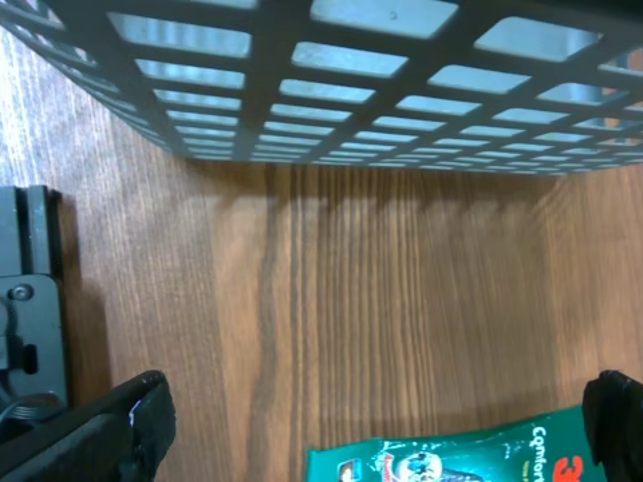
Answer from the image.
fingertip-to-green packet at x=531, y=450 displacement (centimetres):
11.7 right, 22.8 down, 16.5 forward
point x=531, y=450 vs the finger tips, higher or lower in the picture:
lower
